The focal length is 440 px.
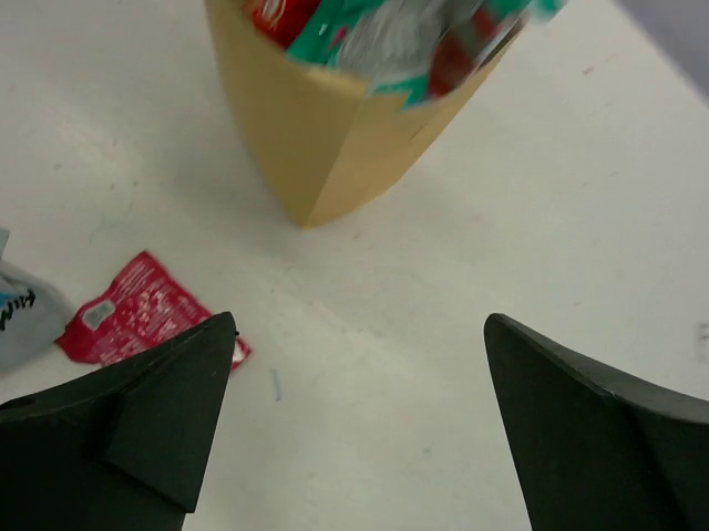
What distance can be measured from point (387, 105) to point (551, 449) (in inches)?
5.70

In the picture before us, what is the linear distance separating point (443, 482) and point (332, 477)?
3.69 inches

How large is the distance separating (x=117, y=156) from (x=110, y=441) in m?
0.29

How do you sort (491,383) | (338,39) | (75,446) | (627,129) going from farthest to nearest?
(627,129) → (491,383) → (338,39) → (75,446)

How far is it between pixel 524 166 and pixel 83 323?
0.39 meters

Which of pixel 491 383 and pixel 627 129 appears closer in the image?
pixel 491 383

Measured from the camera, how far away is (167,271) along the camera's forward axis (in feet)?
1.02

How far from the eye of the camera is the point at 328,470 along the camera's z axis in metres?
0.33

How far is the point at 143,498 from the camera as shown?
0.09 m

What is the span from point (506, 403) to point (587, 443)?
0.05m

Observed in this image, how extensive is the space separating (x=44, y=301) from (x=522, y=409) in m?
0.30

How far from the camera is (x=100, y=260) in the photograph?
0.976 feet

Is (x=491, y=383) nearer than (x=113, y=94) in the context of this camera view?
No

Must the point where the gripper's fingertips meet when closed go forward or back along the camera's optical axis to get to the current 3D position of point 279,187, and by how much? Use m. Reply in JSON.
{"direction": "forward", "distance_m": 0.161}

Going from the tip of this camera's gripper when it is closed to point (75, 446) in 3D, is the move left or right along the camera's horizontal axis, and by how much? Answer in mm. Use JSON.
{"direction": "left", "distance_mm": 44}

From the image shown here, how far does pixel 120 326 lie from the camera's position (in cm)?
29.0

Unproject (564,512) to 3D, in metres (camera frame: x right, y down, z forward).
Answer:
(0.043, 0.052, 0.092)

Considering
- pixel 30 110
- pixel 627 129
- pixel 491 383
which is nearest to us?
pixel 30 110

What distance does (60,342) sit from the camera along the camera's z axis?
0.28 metres

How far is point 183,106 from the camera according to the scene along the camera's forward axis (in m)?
0.33

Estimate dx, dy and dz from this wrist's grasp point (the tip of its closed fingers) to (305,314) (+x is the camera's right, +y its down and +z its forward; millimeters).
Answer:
(-44, 15, 188)

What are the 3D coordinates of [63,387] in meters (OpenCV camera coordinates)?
(-0.057, 0.022, 0.082)

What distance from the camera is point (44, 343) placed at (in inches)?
10.87

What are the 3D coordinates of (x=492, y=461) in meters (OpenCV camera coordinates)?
(0.110, 0.162, 0.369)

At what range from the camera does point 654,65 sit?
0.50 m

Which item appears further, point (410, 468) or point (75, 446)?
point (410, 468)

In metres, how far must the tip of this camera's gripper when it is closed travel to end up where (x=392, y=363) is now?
0.21
